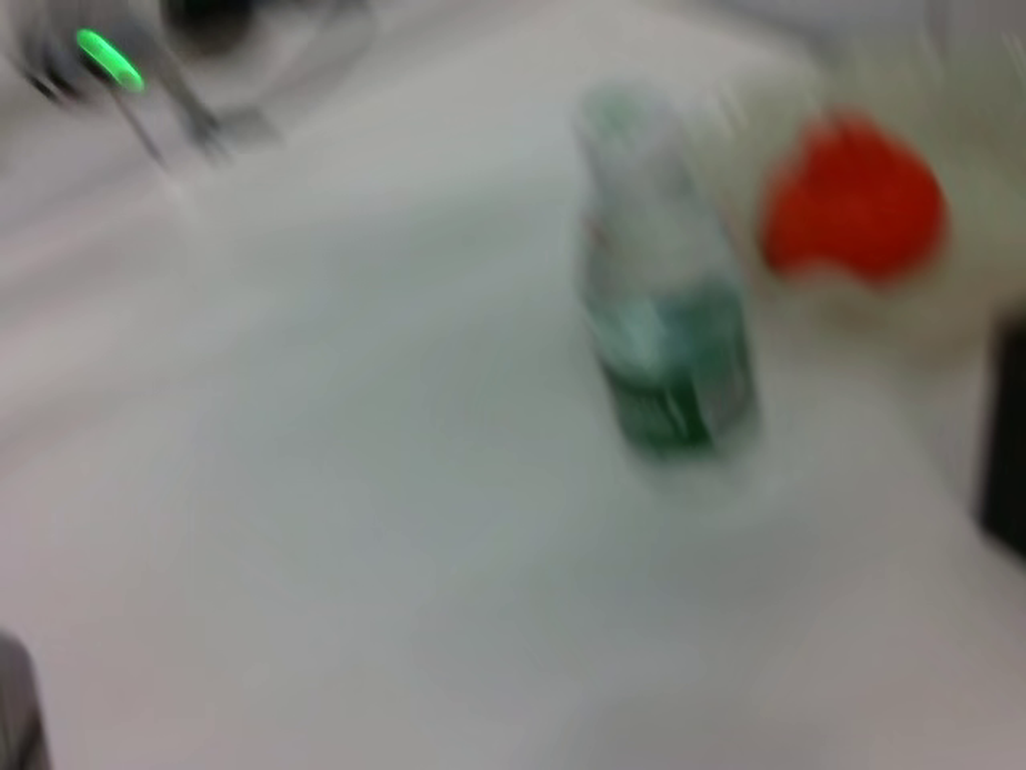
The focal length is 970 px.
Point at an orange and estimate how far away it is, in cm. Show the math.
Position in the image: (852, 199)
Endpoints: (767, 189), (944, 205)
Apparent size = √((944 - 767)² + (205 - 189)²) = 178 px
Actual size ≈ 8.4 cm
Depth = focal length · actual size / apparent size = 970 · 8.4 / 178 = 45.8 cm
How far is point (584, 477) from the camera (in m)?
0.44
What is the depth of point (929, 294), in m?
0.46
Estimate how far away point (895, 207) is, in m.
0.45
